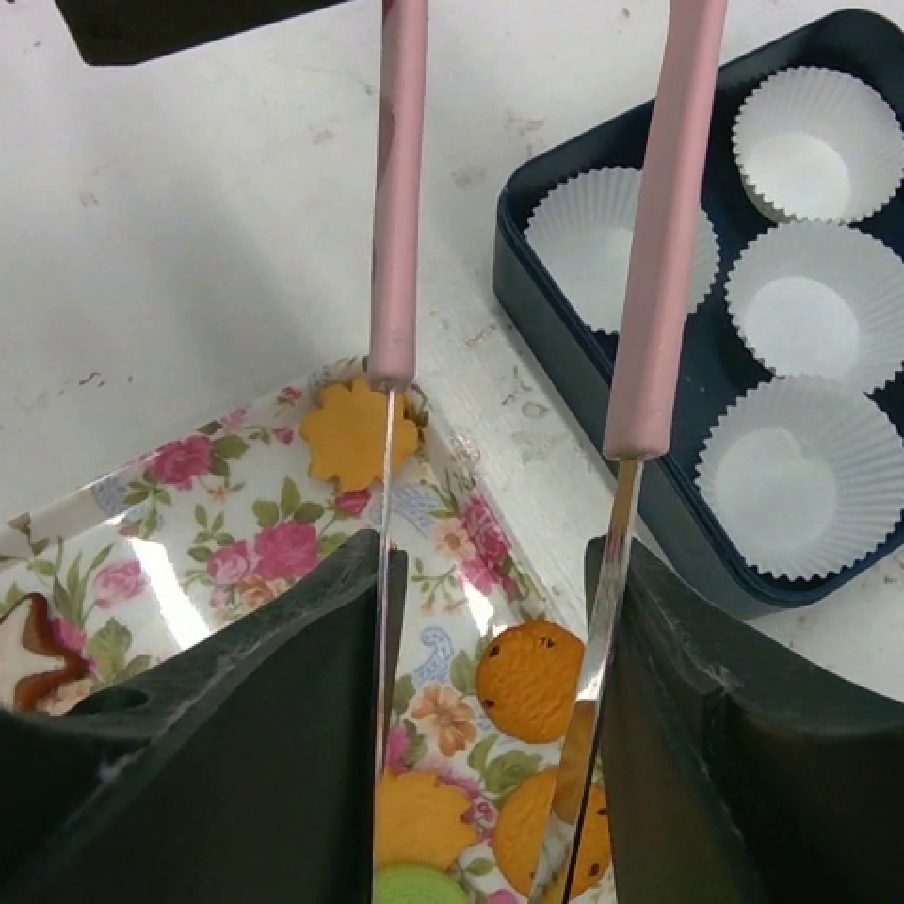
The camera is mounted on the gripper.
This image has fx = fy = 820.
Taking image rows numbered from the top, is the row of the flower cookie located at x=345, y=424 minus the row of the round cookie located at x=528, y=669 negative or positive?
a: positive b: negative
b
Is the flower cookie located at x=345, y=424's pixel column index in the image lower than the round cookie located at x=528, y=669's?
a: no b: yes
b
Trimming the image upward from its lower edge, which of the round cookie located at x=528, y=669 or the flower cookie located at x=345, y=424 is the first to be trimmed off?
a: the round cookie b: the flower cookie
a
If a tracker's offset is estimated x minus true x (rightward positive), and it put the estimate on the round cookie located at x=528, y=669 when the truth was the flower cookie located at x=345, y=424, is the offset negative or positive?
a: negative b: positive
b
